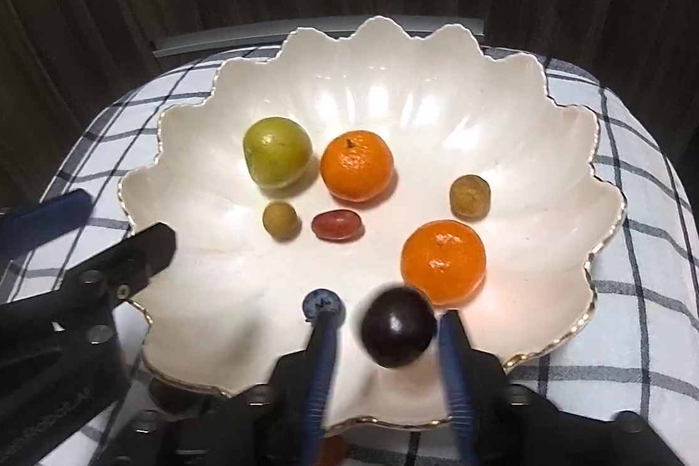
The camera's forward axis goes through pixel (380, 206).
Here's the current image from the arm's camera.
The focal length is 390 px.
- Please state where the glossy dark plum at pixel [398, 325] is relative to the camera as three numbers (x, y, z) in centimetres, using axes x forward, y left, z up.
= (11.2, -0.3, -3.2)
